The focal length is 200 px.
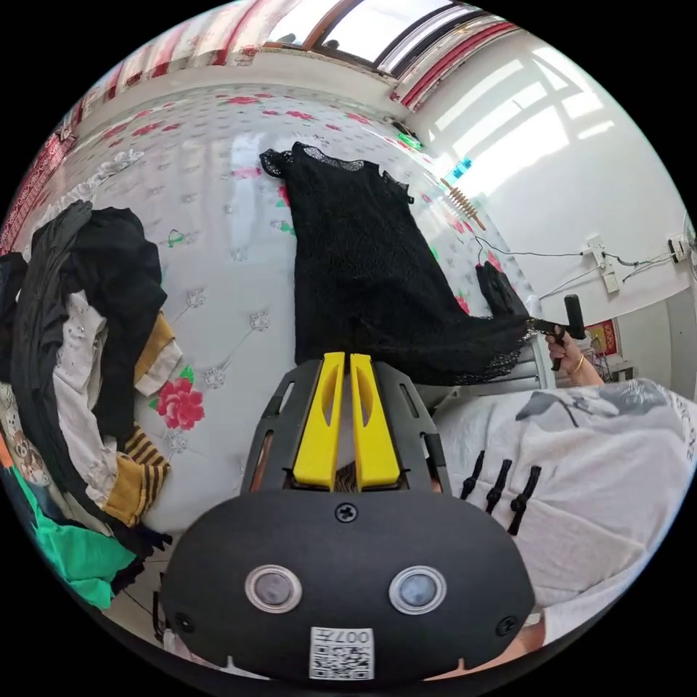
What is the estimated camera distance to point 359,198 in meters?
0.469

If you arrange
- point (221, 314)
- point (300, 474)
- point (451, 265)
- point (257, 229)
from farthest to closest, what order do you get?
point (451, 265), point (257, 229), point (221, 314), point (300, 474)

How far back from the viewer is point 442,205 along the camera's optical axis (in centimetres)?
77.1

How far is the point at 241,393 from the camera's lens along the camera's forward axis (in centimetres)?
28.0

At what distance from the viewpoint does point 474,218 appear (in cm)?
88.4

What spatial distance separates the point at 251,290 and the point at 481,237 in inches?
46.52

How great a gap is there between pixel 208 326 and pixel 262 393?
0.454ft

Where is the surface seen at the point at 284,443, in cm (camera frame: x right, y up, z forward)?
(-2.5, -3.3, 6.9)

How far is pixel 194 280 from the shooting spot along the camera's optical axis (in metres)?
0.274

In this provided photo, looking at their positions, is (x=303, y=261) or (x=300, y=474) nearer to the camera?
(x=300, y=474)

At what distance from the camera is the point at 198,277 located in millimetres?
278

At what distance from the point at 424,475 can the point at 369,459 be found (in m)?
0.020

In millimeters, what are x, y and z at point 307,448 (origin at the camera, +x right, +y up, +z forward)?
(-16, -34, 69)

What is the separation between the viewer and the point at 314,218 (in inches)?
15.35

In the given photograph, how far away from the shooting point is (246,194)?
34.7 centimetres

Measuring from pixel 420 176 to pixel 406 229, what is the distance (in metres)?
0.648

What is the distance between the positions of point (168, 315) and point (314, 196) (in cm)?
41.0

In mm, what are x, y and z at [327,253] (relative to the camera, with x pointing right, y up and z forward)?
(-47, 208, 386)

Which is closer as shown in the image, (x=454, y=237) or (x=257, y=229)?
(x=257, y=229)

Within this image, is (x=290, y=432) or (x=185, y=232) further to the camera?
(x=185, y=232)

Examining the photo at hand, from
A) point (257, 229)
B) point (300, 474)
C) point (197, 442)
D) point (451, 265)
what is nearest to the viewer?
point (300, 474)

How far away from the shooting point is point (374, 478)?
6.1 centimetres

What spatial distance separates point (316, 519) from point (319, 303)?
34.7cm
